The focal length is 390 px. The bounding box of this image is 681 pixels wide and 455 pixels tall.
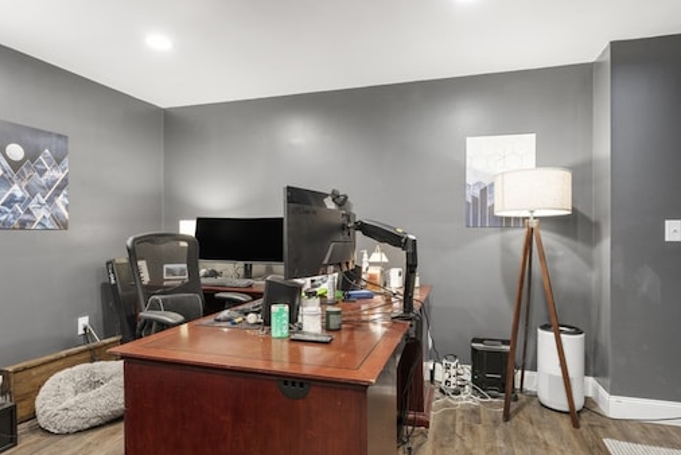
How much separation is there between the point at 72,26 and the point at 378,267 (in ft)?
8.08

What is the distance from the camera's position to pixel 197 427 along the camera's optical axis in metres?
1.17

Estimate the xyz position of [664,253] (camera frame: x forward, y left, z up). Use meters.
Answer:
(2.38, -2.03, -0.17)

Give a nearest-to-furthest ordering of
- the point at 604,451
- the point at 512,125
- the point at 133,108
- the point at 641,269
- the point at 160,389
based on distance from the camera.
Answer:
the point at 160,389 → the point at 604,451 → the point at 641,269 → the point at 512,125 → the point at 133,108

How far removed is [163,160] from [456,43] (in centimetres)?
292

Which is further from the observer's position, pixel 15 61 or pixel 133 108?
pixel 133 108

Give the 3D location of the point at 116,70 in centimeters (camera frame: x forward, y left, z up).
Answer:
(302, 169, 118)

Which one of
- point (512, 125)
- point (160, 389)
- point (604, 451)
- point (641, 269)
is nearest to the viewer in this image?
point (160, 389)

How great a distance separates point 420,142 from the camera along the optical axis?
3182mm

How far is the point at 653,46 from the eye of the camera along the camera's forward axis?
2.44 meters

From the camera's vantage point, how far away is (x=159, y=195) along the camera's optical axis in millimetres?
3900

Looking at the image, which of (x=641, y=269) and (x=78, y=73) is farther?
(x=78, y=73)

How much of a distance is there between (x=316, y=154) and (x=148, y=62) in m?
1.42

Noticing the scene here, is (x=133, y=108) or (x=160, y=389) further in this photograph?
(x=133, y=108)

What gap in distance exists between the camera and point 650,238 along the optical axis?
2408mm

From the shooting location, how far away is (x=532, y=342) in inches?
112

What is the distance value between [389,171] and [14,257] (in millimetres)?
2756

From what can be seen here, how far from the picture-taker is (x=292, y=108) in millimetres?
3535

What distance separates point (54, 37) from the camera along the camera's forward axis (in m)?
2.51

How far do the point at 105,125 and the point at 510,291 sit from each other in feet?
11.6

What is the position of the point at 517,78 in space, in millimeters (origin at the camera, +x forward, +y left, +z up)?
(2950, -1340, 1119)

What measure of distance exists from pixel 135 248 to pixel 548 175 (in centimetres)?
235

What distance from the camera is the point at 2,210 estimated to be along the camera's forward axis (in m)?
2.57
